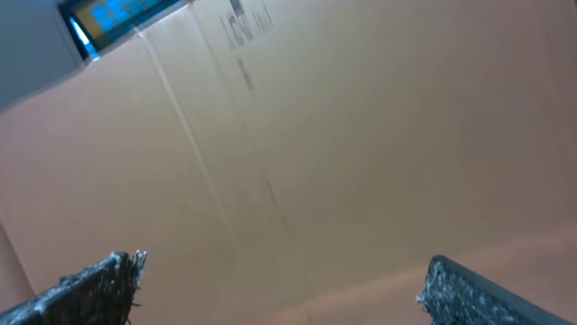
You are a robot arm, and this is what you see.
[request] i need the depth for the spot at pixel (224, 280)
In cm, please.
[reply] About 74.8 cm
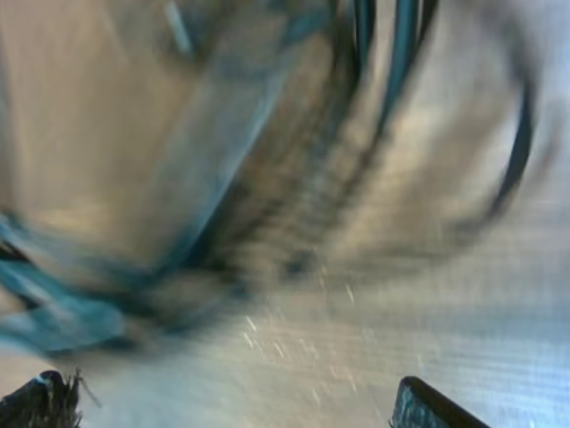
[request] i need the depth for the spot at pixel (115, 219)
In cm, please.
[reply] About 30.4 cm
